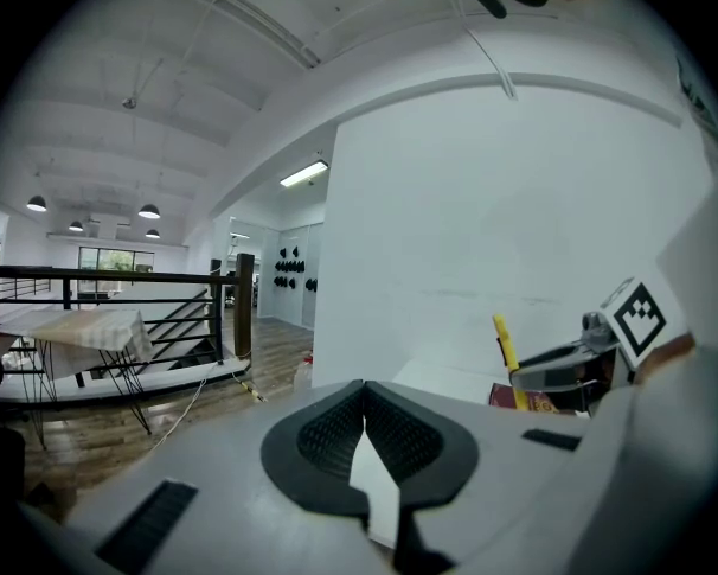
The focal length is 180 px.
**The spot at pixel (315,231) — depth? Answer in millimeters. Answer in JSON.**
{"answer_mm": 3911}

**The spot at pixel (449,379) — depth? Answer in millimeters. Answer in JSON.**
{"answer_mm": 520}

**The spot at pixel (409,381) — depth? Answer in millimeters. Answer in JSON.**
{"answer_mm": 520}

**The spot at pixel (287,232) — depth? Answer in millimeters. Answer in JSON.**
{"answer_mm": 4504}

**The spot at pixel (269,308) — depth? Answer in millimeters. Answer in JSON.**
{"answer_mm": 4614}

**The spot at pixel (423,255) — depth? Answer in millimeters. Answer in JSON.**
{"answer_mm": 694}

